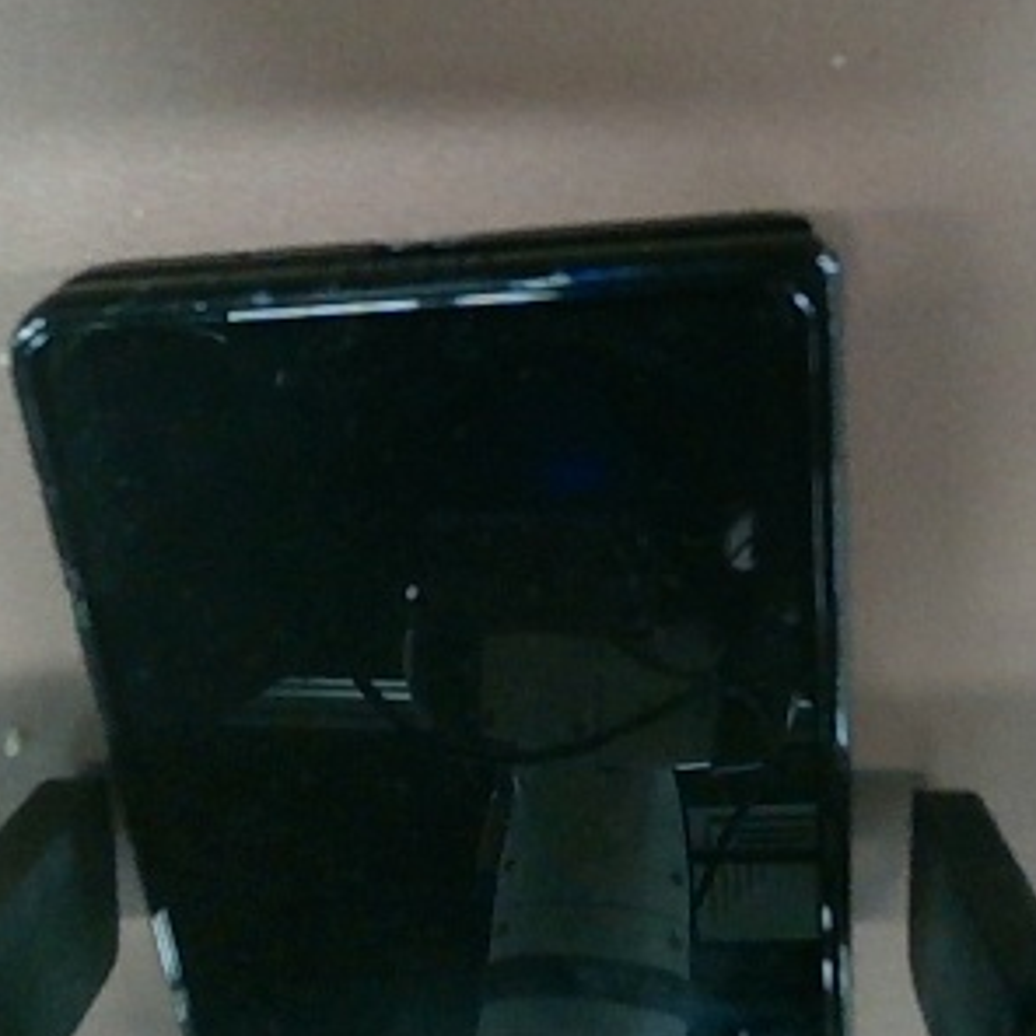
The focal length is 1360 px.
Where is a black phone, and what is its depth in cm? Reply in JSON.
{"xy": [446, 533], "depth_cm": 12.1}
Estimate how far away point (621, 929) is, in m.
0.136
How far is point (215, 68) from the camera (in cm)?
11.4
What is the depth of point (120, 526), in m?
0.120
